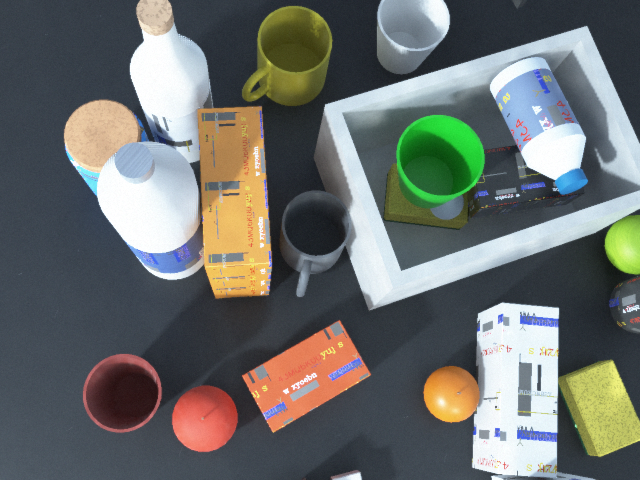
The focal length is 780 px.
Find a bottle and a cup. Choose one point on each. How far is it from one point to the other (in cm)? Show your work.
Bottle: at (170, 79), depth ≈ 74.6 cm
Cup: at (409, 32), depth ≈ 100.6 cm
Offset across the image ≈ 28.1 cm
Depth offset = 100.6 − 74.6 = 26.0 cm
Distance = √(offset across the image² + depth offset²) = √(28.1² + 26.0²) = 38.3 cm
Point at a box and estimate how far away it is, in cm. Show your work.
Position in the image: (234, 201)
Edges: (202, 203), (267, 200)
Size in the image = √((267 − 202)² + (203 − 200)²) = 65 px
Actual size ≈ 6.1 cm
Depth = focal length × actual size ÷ size in the image = 780 × 6.1 ÷ 65 = 73.2 cm
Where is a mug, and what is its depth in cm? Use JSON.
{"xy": [313, 234], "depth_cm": 94.2}
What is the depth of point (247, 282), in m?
0.825
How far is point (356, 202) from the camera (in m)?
0.805
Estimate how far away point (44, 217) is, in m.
0.925
